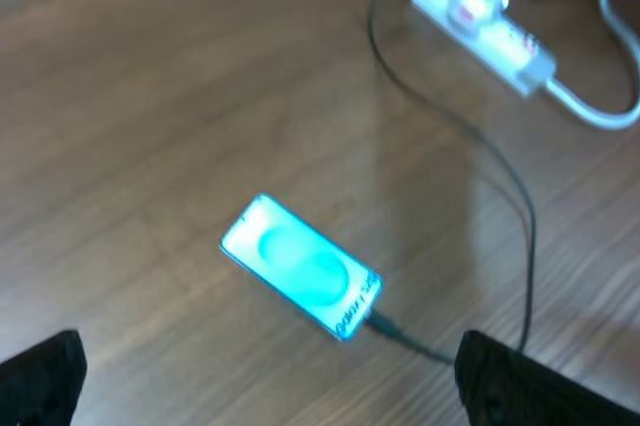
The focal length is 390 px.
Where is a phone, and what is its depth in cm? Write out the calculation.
Pixel: (303, 267)
Endpoints: (238, 217), (369, 314)
Size in the image = √((369 - 238)² + (314 - 217)²) = 163 px
Actual size ≈ 14.8 cm
Distance = focal length × actual size / size in the image = 390 × 14.8 / 163 = 35.4 cm
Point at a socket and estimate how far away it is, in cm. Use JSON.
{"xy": [488, 29], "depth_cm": 47.9}
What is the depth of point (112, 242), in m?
0.343
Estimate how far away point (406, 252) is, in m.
0.382
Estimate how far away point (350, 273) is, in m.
0.356
